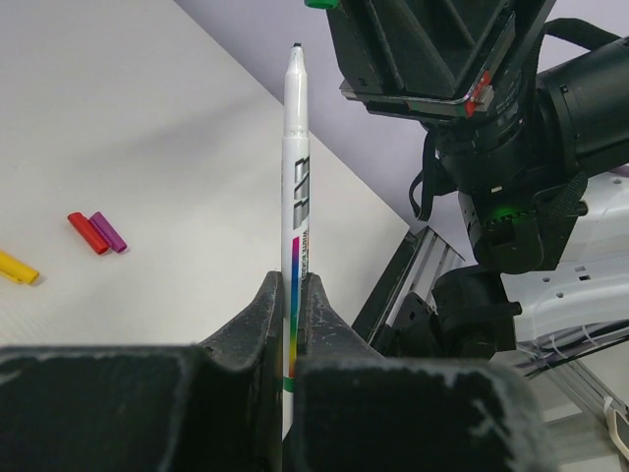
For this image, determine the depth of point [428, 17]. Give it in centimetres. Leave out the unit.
14.2
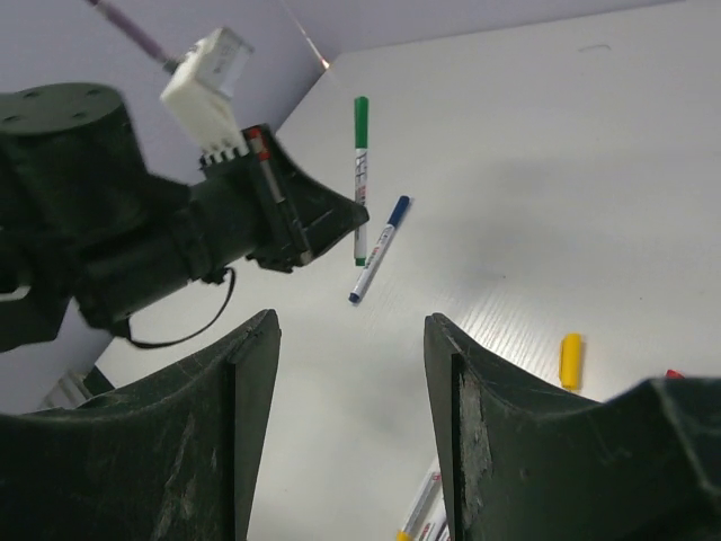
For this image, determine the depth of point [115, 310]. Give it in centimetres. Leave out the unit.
24.6
